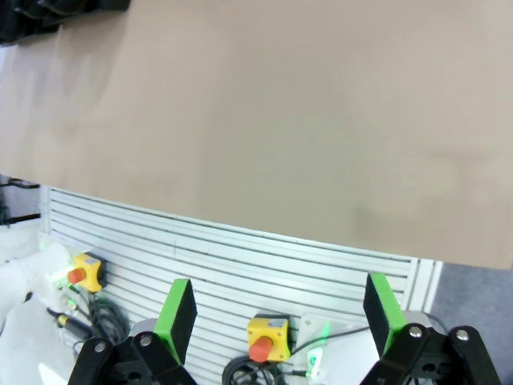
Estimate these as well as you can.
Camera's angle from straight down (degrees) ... 21°
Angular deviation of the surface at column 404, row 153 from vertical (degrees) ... 90°
